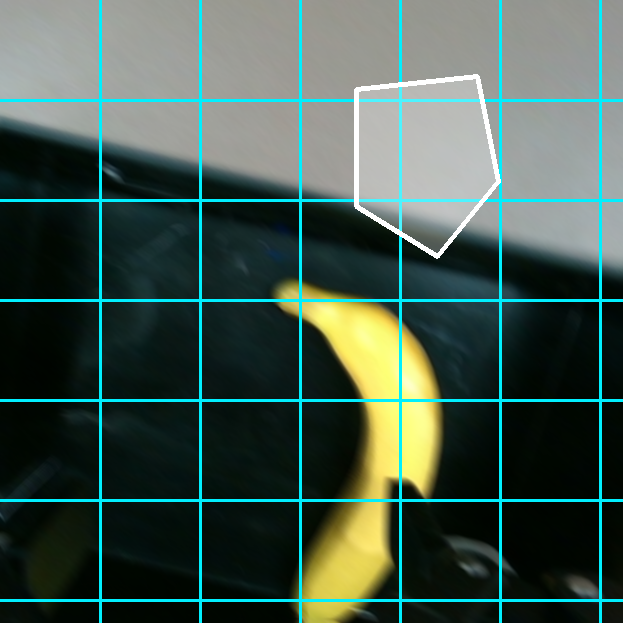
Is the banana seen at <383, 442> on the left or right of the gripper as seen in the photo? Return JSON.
{"value": "right"}
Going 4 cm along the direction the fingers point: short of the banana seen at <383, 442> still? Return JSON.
{"value": true}
